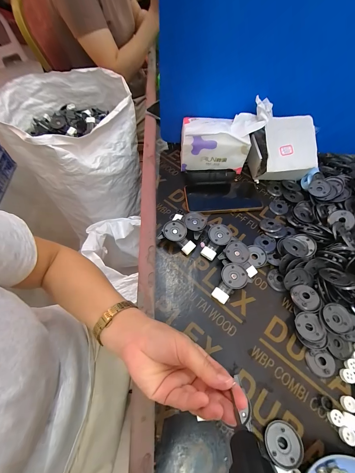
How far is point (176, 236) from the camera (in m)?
0.370
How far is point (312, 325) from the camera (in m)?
0.313
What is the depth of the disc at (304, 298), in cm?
33.5
